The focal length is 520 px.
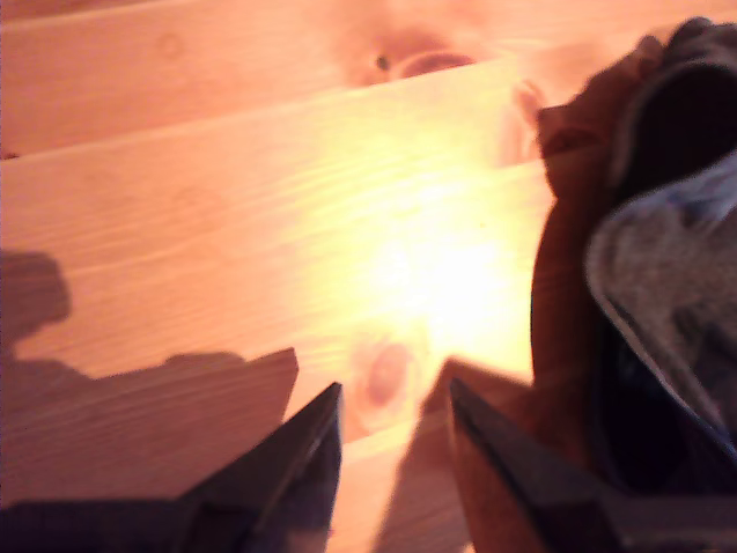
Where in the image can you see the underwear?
(670,288)

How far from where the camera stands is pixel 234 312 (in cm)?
21.1

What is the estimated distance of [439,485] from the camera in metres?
0.227

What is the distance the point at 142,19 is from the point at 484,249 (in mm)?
165

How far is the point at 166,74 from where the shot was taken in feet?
0.684

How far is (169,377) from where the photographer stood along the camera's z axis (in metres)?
0.205

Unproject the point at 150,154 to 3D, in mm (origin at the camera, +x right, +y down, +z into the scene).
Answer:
(-84, -47, 207)

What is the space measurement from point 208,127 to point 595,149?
17.0cm

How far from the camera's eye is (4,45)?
0.648 feet

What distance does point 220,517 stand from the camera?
0.064 meters

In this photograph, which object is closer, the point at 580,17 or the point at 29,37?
the point at 29,37

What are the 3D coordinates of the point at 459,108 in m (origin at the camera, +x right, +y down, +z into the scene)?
(0.040, -0.074, 0.232)

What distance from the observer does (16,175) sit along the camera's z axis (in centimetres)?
19.7

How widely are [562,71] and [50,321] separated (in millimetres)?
239

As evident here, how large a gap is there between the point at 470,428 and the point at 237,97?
16.6 cm

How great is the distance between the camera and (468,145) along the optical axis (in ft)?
0.762
